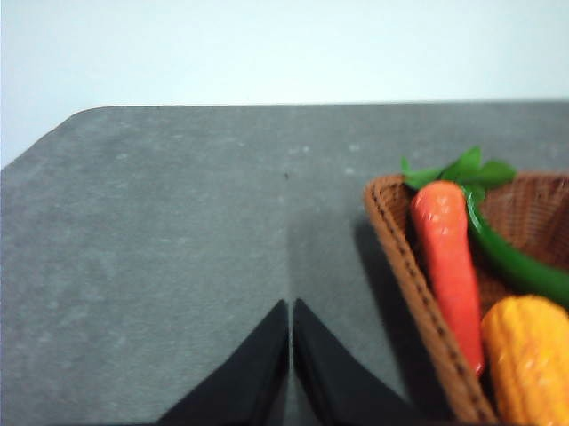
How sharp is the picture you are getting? Rather soft and slightly blurry.
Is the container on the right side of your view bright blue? No, the container on the right is brown.
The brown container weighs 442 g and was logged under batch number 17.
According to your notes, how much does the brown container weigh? The brown container weighs 442 g.
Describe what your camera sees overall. A dark grey, speckled surface fills most of the view, with a pale background beyond its far edge. On the right is a brown container holding an orange-red carrot-like item with green leaves, a long green item and a yellow, bumpy item. Dark, blurry shapes that look like your gripper's fingers show at the bottom.
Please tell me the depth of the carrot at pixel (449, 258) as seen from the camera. approximately 27.9 cm
